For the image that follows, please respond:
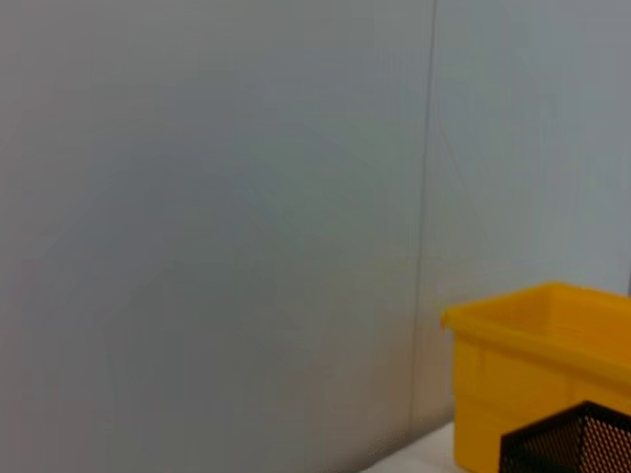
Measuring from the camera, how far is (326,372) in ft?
1.509

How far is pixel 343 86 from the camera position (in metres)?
0.433

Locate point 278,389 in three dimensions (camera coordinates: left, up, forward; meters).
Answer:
(0.024, -0.099, 0.430)

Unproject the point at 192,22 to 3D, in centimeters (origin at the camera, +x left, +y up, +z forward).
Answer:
(6.4, 11.1, 35.0)

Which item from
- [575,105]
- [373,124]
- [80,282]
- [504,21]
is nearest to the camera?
[80,282]

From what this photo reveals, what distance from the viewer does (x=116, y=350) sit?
34.5cm

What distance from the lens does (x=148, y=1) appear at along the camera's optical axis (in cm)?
33.1

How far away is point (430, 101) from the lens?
498 mm

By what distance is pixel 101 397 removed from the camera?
0.343 m

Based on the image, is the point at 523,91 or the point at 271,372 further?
the point at 523,91

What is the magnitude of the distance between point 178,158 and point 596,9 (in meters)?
0.485

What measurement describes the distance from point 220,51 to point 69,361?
0.592 ft

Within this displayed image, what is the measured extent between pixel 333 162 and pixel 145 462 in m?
0.214

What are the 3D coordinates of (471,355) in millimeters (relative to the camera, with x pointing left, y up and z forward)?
(-106, -81, 458)

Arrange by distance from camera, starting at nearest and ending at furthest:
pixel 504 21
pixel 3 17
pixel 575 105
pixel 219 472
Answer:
pixel 3 17 < pixel 219 472 < pixel 504 21 < pixel 575 105

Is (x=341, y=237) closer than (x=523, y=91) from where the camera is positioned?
Yes

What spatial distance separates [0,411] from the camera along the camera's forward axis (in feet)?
1.011

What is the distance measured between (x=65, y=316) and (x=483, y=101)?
1.215ft

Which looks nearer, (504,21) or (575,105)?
(504,21)

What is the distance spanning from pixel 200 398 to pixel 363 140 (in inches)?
7.85

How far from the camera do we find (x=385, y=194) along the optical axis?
47.8 cm

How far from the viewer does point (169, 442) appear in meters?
0.376

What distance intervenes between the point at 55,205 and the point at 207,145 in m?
0.090
